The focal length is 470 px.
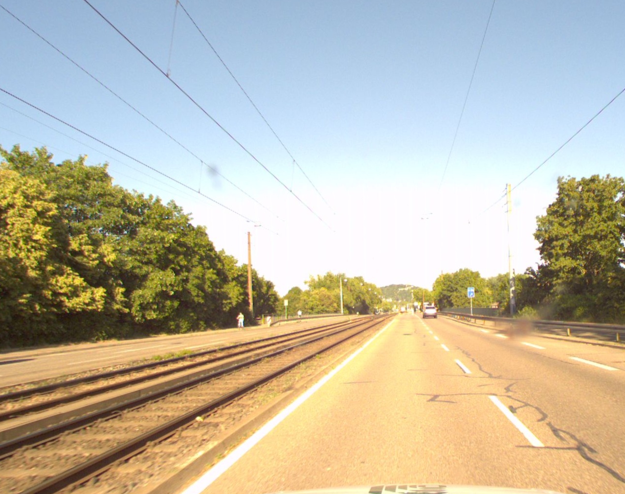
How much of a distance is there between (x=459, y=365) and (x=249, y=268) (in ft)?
178

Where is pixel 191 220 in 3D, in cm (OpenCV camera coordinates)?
(-1066, -223, 4793)

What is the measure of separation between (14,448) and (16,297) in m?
27.0

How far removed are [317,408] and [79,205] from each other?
37151 mm

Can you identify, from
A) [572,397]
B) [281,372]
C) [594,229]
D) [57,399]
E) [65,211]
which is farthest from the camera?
[65,211]

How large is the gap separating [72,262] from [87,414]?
29.3 m

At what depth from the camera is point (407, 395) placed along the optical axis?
784 centimetres

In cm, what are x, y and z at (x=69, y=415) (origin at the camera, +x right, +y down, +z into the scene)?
(-357, 256, 776)

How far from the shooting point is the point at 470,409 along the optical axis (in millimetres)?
6601

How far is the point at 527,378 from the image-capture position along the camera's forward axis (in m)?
9.01

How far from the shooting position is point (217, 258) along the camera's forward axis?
2206 inches

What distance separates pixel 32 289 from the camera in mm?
30901

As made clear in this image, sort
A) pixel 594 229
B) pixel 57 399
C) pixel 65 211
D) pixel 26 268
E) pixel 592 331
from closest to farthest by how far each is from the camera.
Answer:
pixel 57 399 < pixel 592 331 < pixel 594 229 < pixel 26 268 < pixel 65 211

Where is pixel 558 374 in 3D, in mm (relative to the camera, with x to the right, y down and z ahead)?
(5380, 2728, 9349)

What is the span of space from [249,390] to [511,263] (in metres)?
38.2

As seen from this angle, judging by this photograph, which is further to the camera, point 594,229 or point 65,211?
point 65,211

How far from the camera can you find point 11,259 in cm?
2982

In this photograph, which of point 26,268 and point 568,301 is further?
point 26,268

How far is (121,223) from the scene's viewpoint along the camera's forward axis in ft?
135

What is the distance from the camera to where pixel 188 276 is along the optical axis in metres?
45.8

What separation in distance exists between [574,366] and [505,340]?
9381 mm

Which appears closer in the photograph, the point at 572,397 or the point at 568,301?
the point at 572,397

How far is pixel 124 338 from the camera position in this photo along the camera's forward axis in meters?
38.0
